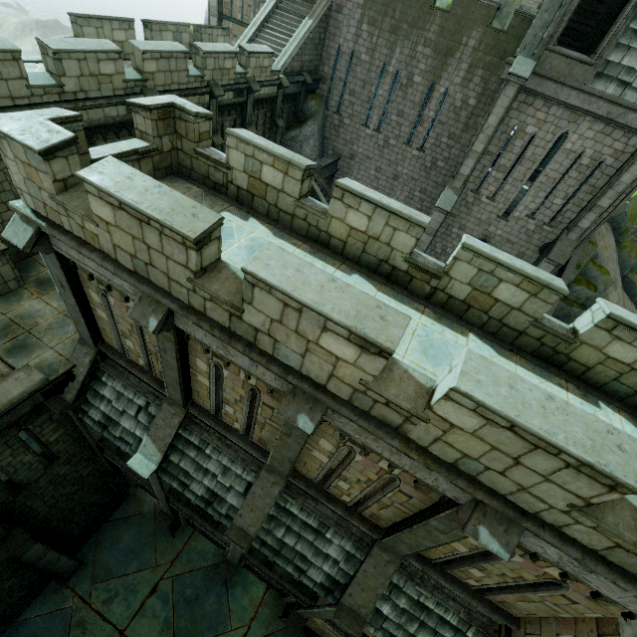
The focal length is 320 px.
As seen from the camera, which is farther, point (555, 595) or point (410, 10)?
point (410, 10)

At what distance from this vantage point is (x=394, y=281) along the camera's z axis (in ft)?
23.7

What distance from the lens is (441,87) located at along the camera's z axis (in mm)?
19062

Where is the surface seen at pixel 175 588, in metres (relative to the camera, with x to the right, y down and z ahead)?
(-6.20, 11.73, 13.82)

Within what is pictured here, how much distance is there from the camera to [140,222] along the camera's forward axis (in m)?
4.70

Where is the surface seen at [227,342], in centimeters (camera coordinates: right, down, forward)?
(-150, 40, 523)

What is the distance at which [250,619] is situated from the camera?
13.7m

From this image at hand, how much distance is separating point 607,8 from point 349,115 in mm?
15485

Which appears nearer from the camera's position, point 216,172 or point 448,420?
point 448,420

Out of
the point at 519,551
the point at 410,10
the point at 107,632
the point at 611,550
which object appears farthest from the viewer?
the point at 410,10

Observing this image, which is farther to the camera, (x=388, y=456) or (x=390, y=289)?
(x=390, y=289)

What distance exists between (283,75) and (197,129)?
47.4 feet

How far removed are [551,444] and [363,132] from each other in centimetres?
2382

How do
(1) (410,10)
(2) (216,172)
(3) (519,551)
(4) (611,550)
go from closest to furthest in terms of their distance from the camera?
(4) (611,550) < (3) (519,551) < (2) (216,172) < (1) (410,10)

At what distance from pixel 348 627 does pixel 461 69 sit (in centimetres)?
2510

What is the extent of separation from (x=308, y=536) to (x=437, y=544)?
3.69m

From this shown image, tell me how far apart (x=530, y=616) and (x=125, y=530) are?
16.0 meters

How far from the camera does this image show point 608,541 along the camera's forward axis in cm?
402

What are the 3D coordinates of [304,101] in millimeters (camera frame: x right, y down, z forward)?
(-960, -14467, 21188)

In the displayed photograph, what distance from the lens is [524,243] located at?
18.7 metres

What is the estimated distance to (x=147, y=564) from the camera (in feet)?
46.3

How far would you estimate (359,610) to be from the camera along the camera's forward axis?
24.8ft

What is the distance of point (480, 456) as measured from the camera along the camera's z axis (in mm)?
4219
